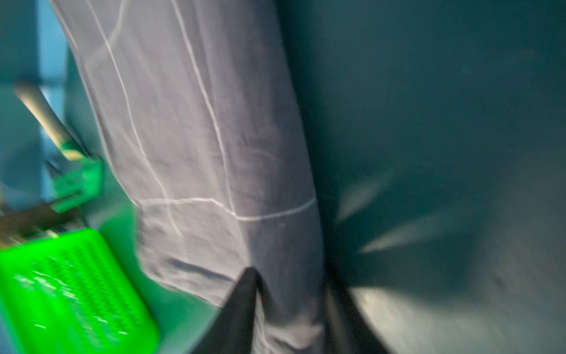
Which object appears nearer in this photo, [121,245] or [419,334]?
[419,334]

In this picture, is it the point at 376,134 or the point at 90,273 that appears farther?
the point at 90,273

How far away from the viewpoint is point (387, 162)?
0.229ft

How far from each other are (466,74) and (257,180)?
7.3 cm

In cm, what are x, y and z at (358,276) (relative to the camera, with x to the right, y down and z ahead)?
(3.4, 4.3, 8.7)

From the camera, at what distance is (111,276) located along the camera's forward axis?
26.8cm

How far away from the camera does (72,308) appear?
0.747ft

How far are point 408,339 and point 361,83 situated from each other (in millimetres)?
97

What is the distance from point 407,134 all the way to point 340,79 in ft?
0.093

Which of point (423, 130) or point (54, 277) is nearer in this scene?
point (423, 130)

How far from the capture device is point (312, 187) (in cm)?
8.5

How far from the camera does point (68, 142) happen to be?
9.01 inches

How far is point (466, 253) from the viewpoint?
65 mm

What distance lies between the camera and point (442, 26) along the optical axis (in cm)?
5.4

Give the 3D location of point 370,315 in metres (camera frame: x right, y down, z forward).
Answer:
(0.040, 0.061, 0.089)

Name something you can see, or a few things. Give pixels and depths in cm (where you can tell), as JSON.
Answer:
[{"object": "green basket", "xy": [61, 291], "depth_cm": 23.1}, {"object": "pillowcase", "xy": [199, 138]}]

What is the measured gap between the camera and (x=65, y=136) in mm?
231

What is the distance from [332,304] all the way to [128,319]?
0.996 ft
